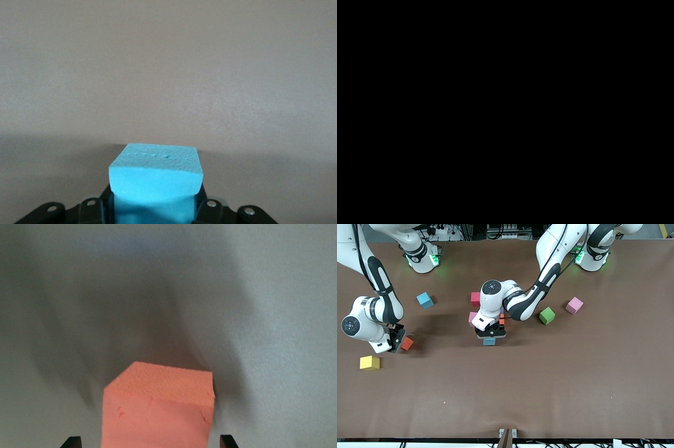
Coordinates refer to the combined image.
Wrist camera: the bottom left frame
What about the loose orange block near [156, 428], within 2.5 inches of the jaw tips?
Yes.
